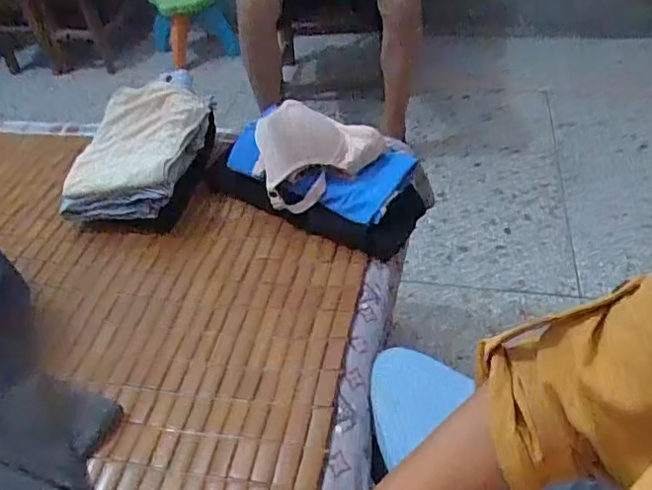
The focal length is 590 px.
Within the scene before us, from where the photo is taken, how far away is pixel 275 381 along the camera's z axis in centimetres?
61.9

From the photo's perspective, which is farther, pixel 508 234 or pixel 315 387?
pixel 508 234

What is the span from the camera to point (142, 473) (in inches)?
22.82

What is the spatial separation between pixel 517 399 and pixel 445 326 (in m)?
0.868

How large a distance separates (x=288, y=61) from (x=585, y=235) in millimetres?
1001

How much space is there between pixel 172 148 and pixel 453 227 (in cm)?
83.2

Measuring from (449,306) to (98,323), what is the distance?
766 mm

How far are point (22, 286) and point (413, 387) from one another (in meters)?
0.475

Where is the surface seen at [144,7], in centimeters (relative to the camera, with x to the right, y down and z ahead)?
(-60.6, -79.5, 196.1)

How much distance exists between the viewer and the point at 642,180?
158.9cm

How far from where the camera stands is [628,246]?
4.481 feet

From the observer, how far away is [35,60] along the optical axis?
2136mm

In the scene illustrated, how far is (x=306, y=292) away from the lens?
27.85 inches

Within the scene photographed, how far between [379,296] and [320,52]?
132.2 cm

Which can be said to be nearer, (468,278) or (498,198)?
(468,278)

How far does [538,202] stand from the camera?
1.493 m

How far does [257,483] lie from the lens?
546mm

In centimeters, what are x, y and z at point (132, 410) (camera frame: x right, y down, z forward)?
(-20.9, 17.9, 63.5)

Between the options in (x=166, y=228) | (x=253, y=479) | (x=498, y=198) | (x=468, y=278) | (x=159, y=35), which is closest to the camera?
(x=253, y=479)

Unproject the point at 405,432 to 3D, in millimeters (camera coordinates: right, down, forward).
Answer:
(80, 188, 589)

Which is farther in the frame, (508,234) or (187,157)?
(508,234)

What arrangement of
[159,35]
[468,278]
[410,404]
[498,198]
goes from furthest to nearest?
[159,35]
[498,198]
[468,278]
[410,404]

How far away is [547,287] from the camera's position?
4.193 ft
